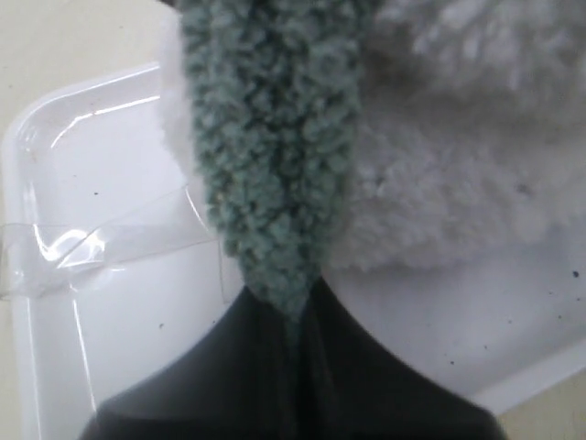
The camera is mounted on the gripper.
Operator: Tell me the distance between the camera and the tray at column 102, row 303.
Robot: 16.4 cm.
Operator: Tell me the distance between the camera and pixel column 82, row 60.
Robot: 24.0 cm.
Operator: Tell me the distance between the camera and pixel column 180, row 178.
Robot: 19.2 cm.
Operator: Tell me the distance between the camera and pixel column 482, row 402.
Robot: 14.0 cm.
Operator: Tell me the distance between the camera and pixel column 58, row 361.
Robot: 15.3 cm.
